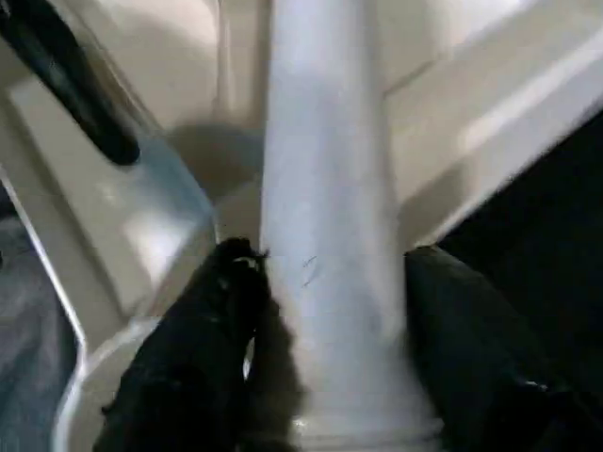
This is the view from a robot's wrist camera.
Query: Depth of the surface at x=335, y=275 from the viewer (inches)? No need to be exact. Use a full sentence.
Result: The surface at x=335, y=275 lies at roughly 4 in from the camera.
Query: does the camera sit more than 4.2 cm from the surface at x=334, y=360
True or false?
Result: True
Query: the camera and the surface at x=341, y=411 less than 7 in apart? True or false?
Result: True
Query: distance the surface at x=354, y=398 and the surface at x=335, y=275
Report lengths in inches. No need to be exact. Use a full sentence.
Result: The distance from the surface at x=354, y=398 to the surface at x=335, y=275 is 1 in.
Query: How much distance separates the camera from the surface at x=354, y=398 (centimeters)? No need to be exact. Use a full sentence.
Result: The estimated depth of the surface at x=354, y=398 from the camera is 8 cm.
